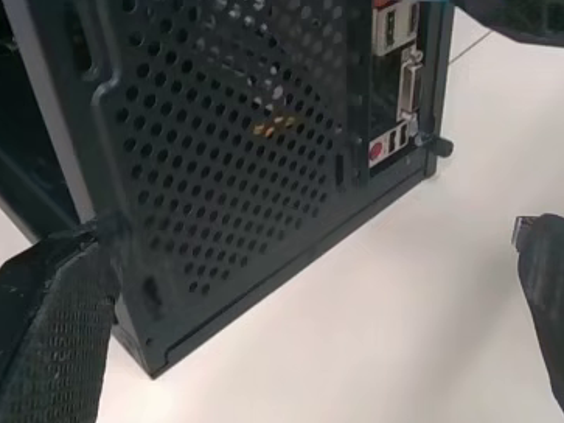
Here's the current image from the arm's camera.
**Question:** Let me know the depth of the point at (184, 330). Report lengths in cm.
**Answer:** Approx. 25.5 centimeters.

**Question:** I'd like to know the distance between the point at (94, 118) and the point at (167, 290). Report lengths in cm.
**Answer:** Approx. 8.1 centimeters.

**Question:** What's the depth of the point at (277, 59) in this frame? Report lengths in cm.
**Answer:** Approx. 21.9 centimeters.

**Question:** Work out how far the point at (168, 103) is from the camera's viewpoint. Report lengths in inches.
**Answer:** Approx. 7.7 inches.

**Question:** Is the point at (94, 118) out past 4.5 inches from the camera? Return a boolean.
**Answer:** True

